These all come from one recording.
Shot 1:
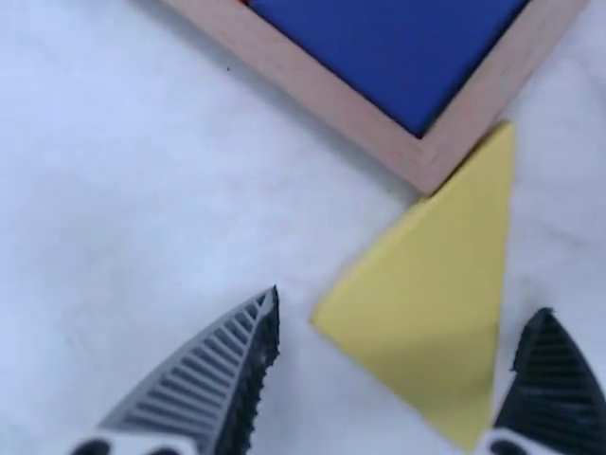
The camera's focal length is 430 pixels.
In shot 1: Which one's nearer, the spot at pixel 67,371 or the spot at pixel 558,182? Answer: spot at pixel 558,182
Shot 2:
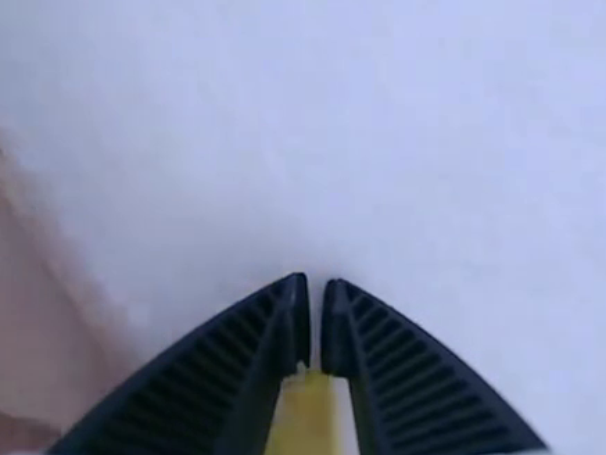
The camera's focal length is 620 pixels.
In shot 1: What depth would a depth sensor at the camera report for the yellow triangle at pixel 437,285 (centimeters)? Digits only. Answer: 11.4
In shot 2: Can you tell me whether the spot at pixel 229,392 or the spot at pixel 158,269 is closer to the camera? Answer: spot at pixel 229,392
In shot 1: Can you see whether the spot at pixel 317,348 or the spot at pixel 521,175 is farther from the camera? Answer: spot at pixel 317,348
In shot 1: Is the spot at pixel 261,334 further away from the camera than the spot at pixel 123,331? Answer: No.
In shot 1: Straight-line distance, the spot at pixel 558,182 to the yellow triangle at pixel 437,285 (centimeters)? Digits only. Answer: 3.9
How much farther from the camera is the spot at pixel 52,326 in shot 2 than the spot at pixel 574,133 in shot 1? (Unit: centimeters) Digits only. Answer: 5.1
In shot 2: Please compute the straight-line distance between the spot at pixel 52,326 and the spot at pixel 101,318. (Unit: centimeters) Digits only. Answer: 1.2
